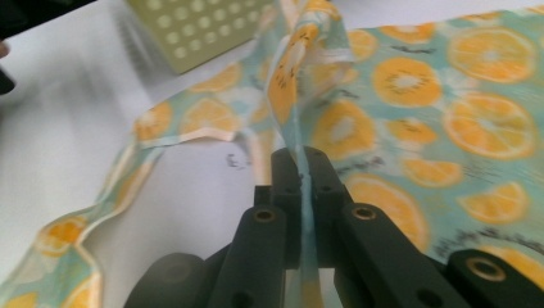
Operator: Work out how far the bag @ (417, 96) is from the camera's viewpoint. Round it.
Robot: 19 cm
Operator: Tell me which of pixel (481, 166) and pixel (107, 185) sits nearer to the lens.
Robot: pixel (481, 166)
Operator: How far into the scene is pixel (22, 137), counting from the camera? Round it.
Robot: 26 cm
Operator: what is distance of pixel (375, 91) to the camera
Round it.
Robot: 20 cm
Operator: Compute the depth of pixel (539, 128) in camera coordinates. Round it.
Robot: 16 cm
